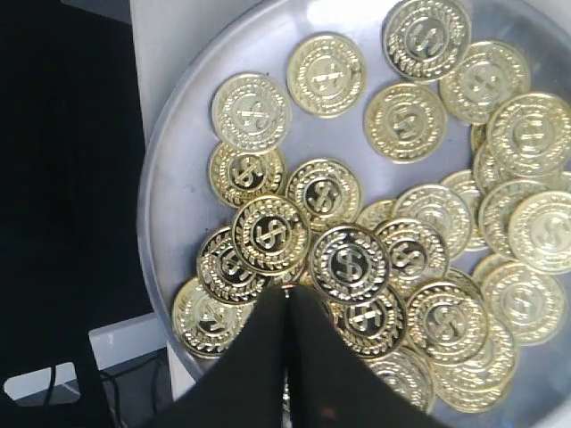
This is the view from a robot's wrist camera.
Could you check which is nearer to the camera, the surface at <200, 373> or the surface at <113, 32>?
I'd say the surface at <200, 373>.
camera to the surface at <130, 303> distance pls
Somewhere near 422 mm.
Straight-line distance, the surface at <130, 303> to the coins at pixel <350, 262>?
About 302 mm, straight-line.
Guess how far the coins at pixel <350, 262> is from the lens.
That's 187 mm.
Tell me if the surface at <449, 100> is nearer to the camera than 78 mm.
No.
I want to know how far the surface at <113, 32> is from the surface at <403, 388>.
Roughly 406 mm.
